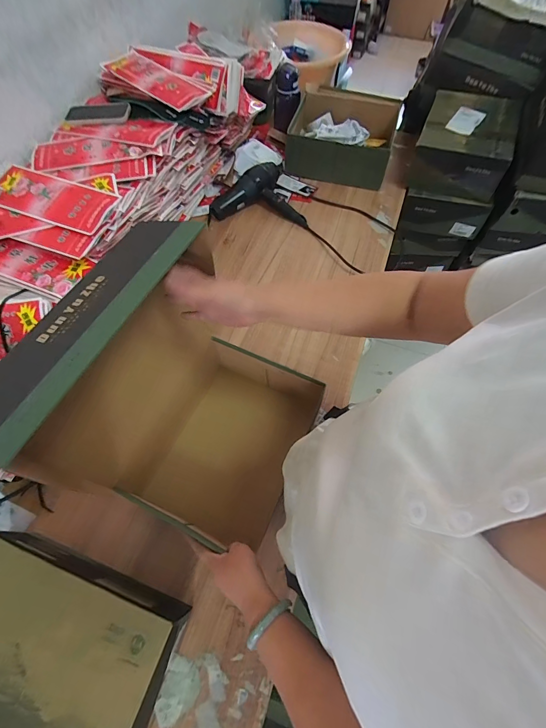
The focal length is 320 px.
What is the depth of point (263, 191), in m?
0.934
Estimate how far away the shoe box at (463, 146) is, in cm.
101.1
